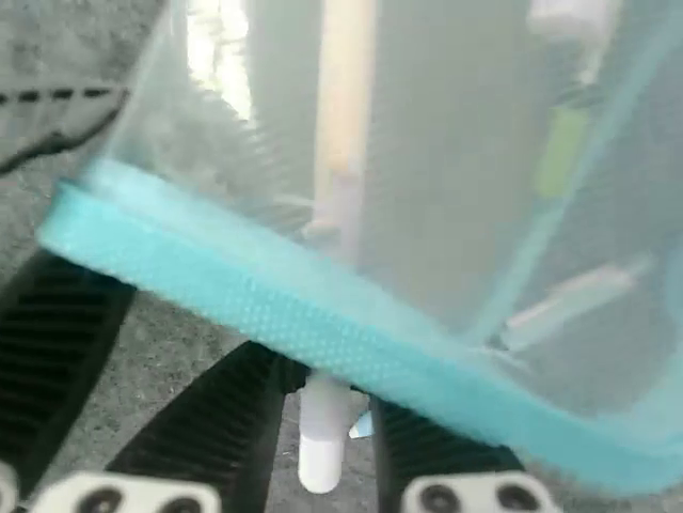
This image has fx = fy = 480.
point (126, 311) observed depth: 4.3in
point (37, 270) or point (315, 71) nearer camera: point (37, 270)
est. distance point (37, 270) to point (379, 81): 4.3in
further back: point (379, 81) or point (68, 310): point (379, 81)
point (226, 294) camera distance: 3.7in
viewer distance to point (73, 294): 3.9in
